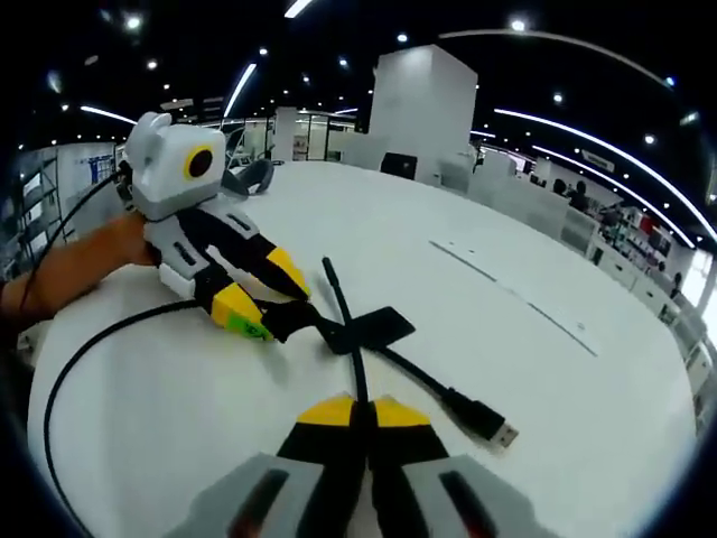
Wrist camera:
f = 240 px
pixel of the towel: Not found
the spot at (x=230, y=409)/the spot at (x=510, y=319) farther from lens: The spot at (x=510, y=319)
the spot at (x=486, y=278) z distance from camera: 10.5 inches
